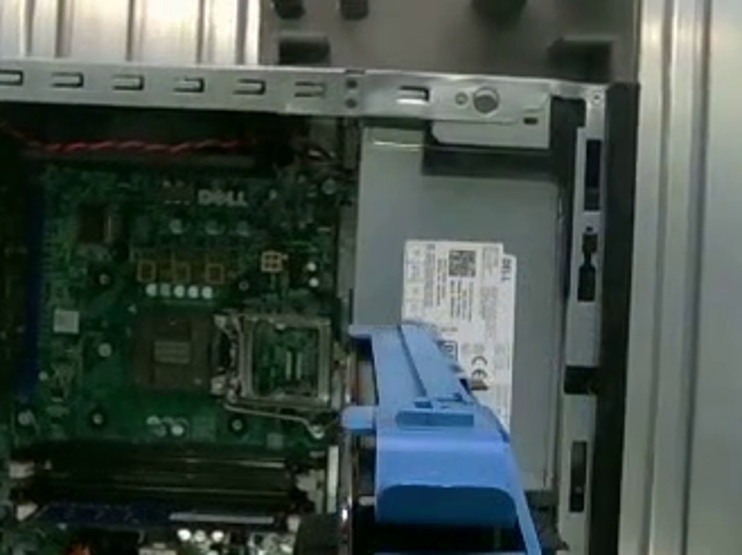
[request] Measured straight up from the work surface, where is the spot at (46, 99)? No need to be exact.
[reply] Roughly 0.18 metres
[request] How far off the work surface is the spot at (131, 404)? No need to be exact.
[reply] Roughly 0.02 metres
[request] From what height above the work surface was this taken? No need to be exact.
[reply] Roughly 0.50 metres
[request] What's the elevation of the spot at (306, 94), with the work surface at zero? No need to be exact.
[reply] Roughly 0.17 metres
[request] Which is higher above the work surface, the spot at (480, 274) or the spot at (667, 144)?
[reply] The spot at (480, 274)
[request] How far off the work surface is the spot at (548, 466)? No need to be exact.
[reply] Roughly 0.16 metres
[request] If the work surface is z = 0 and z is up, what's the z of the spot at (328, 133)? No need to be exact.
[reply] Roughly 0.06 metres
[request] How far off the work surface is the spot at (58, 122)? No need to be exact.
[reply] Roughly 0.16 metres
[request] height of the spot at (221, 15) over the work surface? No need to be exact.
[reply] Roughly 0.00 metres
